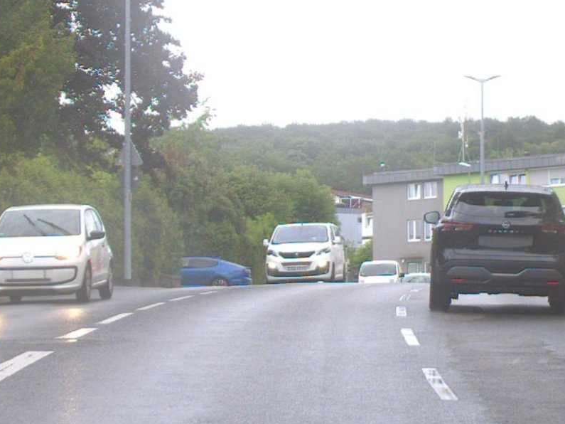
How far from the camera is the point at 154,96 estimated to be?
7020 cm

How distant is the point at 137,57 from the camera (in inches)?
3010

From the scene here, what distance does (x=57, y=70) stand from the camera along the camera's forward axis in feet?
159

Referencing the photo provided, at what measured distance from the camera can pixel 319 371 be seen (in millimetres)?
17866

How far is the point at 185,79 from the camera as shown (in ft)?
234

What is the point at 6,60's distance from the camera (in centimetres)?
4424

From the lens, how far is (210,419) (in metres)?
14.4

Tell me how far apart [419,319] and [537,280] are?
3776 millimetres

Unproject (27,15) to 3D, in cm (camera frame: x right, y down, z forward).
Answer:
(-502, -383, 4785)

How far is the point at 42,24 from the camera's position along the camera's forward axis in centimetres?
4767

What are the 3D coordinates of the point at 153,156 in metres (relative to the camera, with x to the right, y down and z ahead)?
(-3.91, -1.66, 74.13)

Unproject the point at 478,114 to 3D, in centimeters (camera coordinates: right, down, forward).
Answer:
(235, -116, 2914)

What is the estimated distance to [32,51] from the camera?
4578 cm
